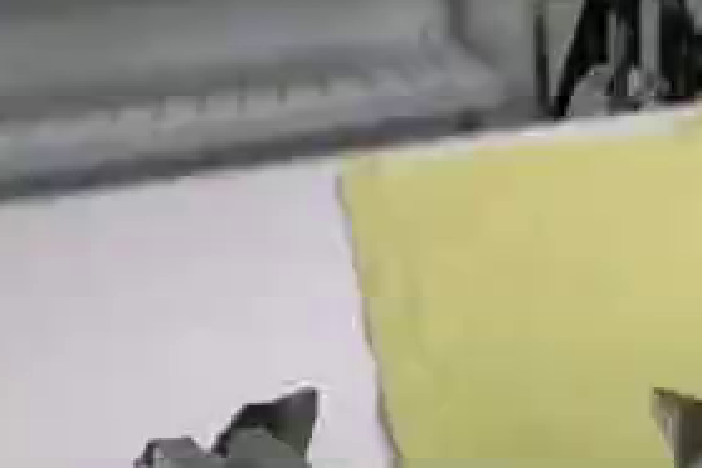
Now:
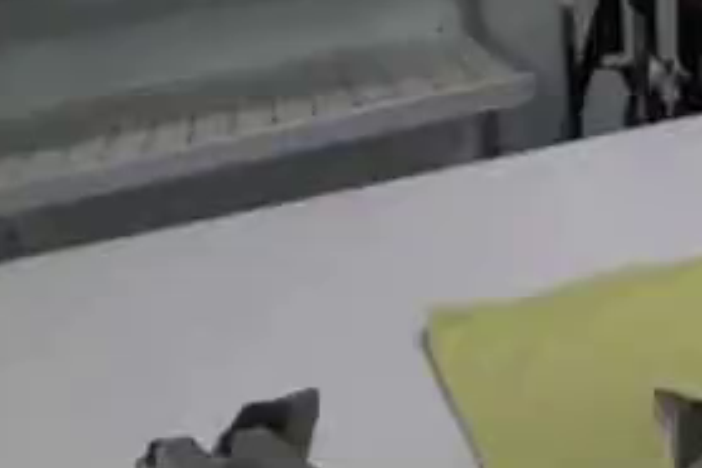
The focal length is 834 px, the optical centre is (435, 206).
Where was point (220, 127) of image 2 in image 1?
[188, 110]
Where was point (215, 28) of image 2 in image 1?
[194, 17]
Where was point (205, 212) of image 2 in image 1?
hidden
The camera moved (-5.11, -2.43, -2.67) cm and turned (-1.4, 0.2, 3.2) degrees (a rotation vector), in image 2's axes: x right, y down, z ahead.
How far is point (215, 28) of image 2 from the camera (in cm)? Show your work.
In image 1: (194, 17)
Lens distortion: small
Without the rotation = (194, 17) rotated by (1.4, -0.2, -3.2) degrees = (179, 9)
Parallax in x = 179 − 215 = -36 px
Pixels from centre = 179 − 435 = -256 px
Depth = (focal length × move right − pixels from centre × move ahead) / parallax = (834 × (-5.11) − (-256) × (-2.67)) / (-36) = (-4261.74 − 683.52) / (-36) = -4945.26 / (-36) = 137.4 cm
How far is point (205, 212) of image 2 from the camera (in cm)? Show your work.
In image 1: hidden, so can't triangulate
Depth by eye ≈ 145.5 cm
